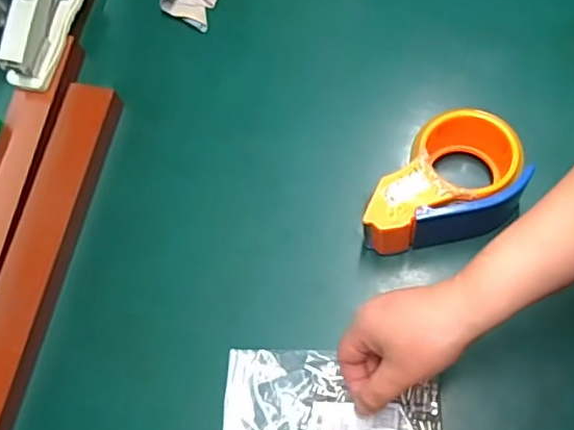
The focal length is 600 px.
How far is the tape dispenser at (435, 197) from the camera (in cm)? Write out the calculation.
Edge pixels: (378, 182), (528, 182)
Actual span ≈ 12.5 cm
Apparent span = 528 - 378 = 150 px
Distance from the camera = focal length * actual span / apparent span = 600 * 12.5 / 150 = 50.0 cm
